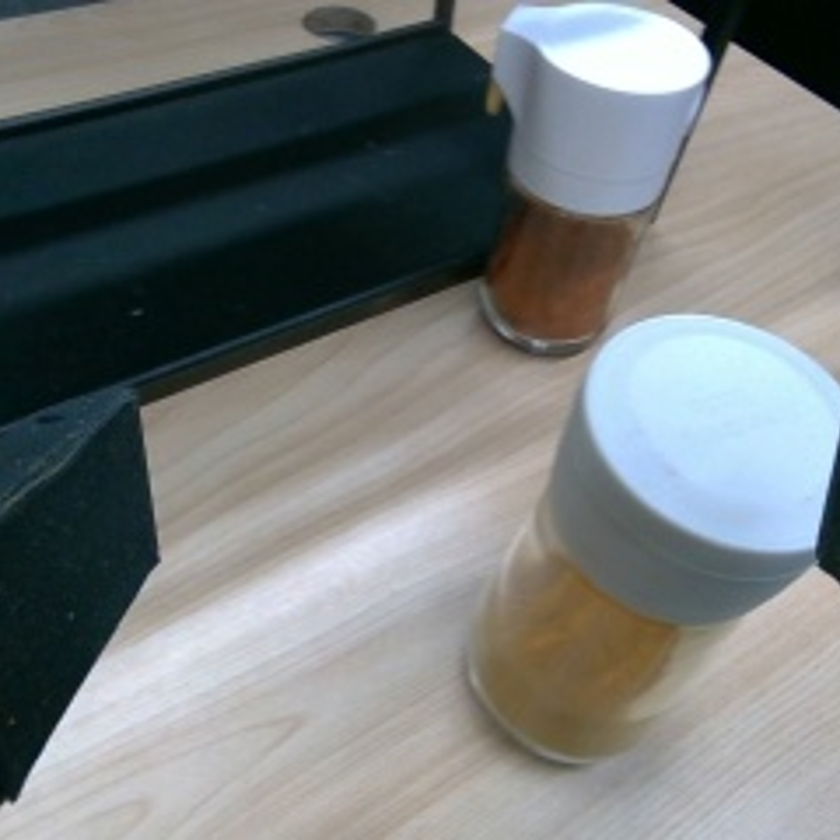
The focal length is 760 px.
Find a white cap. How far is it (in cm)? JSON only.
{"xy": [666, 526], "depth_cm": 13.3}
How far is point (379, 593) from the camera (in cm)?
26.5
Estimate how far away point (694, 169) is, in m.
0.443
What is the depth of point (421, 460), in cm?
30.0
